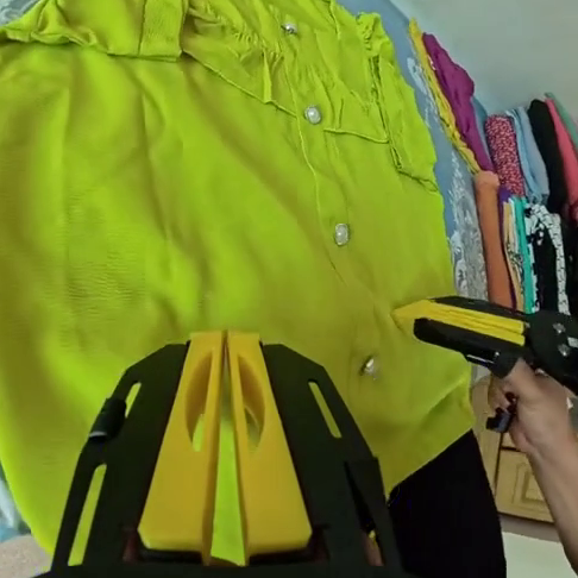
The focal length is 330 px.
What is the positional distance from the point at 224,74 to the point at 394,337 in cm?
51.4

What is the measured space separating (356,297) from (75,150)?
1.442 feet

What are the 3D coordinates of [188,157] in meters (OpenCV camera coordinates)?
(-0.105, -0.148, 0.347)

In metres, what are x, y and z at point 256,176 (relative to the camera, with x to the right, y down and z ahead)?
(-0.039, -0.150, 0.435)

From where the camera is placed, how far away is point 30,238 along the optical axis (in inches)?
8.63

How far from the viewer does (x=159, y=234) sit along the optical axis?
30.1 centimetres

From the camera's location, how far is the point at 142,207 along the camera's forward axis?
29.2cm

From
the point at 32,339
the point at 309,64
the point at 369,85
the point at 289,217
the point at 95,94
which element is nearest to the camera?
the point at 32,339

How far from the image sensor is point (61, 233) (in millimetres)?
235

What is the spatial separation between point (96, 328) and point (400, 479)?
0.541 metres

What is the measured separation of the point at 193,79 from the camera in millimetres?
409

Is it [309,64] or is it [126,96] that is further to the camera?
[309,64]

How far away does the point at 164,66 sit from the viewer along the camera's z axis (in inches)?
14.43

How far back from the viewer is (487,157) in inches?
55.24

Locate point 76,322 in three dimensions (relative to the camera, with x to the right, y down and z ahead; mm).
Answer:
(-169, 23, 230)

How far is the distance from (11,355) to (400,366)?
0.585 m

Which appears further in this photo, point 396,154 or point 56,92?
point 396,154

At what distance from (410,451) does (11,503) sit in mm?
629

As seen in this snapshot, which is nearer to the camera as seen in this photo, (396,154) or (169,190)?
(169,190)

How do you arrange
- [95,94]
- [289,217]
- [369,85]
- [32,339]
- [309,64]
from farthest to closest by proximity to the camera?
[369,85]
[309,64]
[289,217]
[95,94]
[32,339]

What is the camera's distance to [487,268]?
1244mm

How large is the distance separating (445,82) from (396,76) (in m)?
0.635

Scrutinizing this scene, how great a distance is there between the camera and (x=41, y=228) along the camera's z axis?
0.226 m
